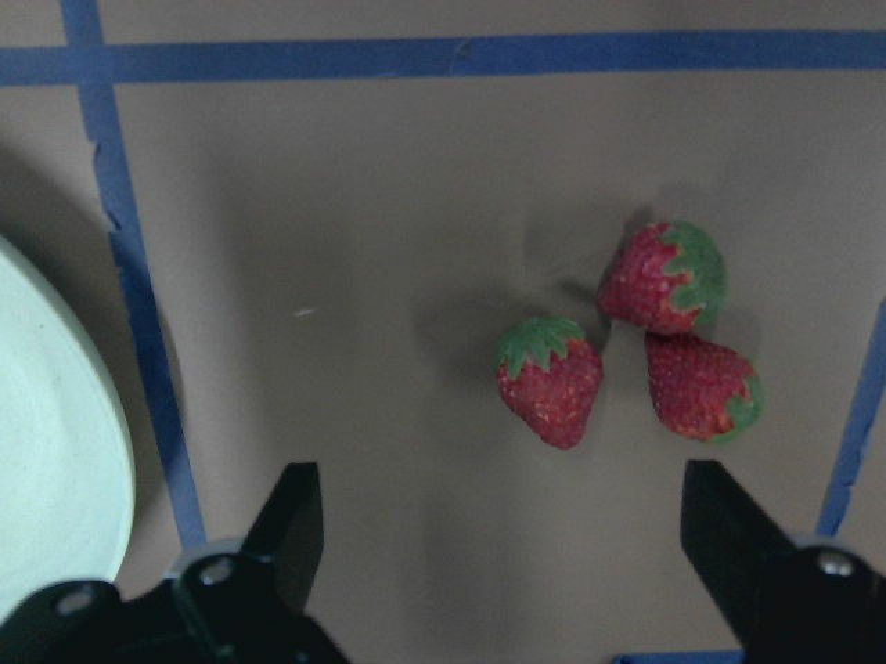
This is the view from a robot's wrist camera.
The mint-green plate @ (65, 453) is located 5.8 inches from the end effector's fingertips.
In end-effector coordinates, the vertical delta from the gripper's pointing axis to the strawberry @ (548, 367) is 0.9 inches up.
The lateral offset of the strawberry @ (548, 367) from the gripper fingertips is 0.6 inches right.
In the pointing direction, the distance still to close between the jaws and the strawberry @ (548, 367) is 1.1 inches.
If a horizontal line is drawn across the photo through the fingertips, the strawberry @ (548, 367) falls above it.
